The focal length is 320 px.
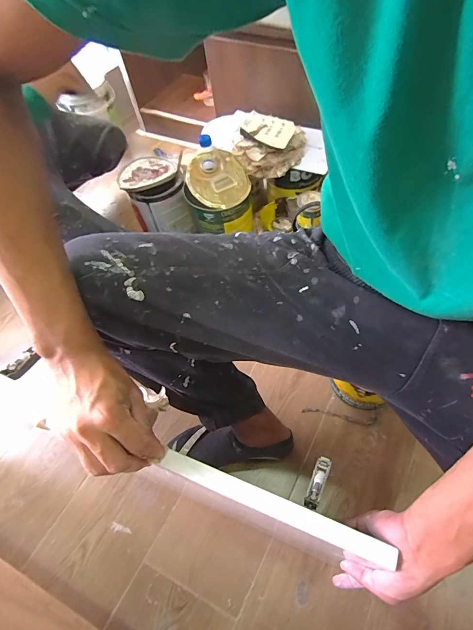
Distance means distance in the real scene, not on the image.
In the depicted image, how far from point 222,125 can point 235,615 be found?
3.767ft

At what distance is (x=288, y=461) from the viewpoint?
2.051 ft

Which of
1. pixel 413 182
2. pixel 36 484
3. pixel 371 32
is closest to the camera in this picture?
pixel 371 32

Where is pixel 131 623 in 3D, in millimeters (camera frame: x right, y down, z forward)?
(-179, 527, 495)

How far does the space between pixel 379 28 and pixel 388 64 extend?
15 millimetres

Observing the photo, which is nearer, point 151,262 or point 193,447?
point 151,262

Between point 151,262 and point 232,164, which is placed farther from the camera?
point 232,164

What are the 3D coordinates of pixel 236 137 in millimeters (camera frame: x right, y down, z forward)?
(10, -458, 941)

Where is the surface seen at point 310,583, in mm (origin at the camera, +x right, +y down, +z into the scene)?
(131, 476, 496)

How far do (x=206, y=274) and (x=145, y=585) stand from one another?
56.4 cm

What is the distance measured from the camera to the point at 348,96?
197 millimetres

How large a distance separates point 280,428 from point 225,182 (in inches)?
23.29

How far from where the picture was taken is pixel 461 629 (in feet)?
1.404

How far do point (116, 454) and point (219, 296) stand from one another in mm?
188

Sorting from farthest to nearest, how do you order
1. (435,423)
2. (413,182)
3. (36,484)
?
(36,484) → (435,423) → (413,182)

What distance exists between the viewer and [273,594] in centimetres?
49.6

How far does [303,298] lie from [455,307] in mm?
154

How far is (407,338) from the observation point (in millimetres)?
326

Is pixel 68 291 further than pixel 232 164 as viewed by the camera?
No

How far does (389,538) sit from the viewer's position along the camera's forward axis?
0.908ft

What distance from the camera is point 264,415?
0.589m

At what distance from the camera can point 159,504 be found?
1.994 feet

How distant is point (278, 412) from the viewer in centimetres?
69.8
